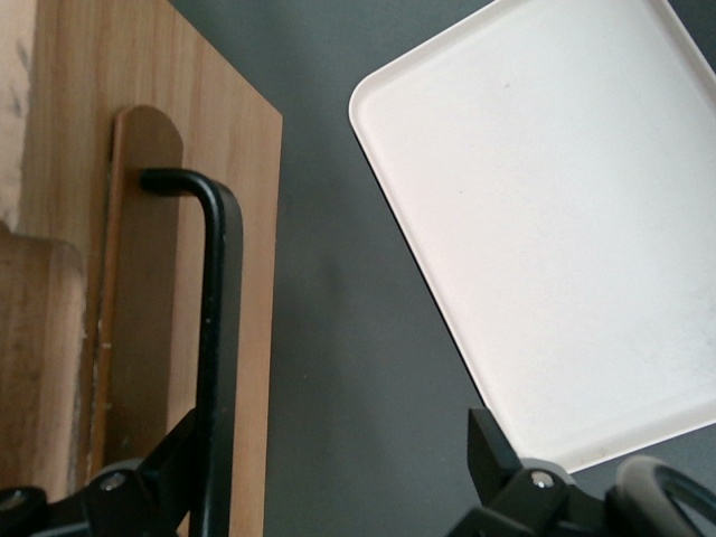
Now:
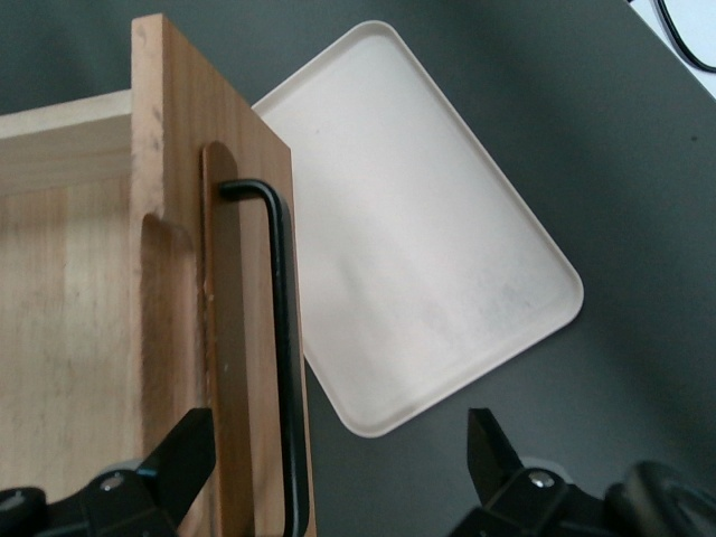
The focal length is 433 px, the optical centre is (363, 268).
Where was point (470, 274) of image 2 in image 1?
[701, 294]
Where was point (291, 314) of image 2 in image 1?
moved
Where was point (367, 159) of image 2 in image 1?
[573, 129]
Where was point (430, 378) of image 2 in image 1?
[628, 416]
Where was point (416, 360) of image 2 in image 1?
[612, 392]
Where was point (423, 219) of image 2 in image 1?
[643, 216]
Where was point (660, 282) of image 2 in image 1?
out of view
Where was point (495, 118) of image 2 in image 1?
out of view
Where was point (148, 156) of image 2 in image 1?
moved
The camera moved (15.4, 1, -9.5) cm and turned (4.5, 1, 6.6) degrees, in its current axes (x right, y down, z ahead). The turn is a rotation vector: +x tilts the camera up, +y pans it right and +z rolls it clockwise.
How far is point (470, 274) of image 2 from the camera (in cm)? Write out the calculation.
In image 1: (701, 294)
Lens distortion: small
With the camera's turn undone = (701, 294) rotated by (-4.5, -1, -6.6) degrees = (693, 289)
Shift in x = 693 − 470 = 223 px
Pixels from centre = 693 − 363 = 330 px
Depth = (focal length × move right − pixels from centre × move ahead) ÷ shift = (433 × 15.4 − 330 × (-9.5)) ÷ 223 = (6668.2 − (-3135)) ÷ 223 = 9803.2 ÷ 223 = 44.0 cm
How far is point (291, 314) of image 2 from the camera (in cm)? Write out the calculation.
In image 1: it moved, so can't triangulate
Depth ≈ 18.1 cm
